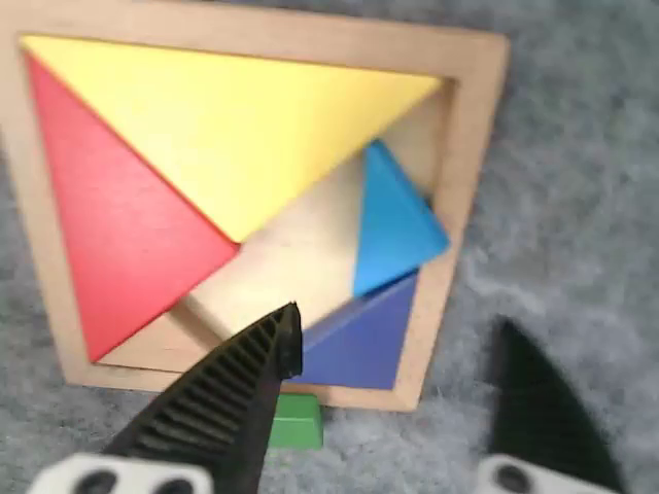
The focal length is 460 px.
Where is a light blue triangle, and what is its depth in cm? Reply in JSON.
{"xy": [391, 222], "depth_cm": 14.2}
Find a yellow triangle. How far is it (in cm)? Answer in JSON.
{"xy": [237, 134], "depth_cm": 13.3}
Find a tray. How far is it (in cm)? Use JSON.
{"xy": [470, 154], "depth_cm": 13.1}
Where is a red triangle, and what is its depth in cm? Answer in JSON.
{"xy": [112, 226], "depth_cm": 14.6}
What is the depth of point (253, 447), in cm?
9.3
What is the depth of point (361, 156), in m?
0.137
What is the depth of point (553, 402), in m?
0.092
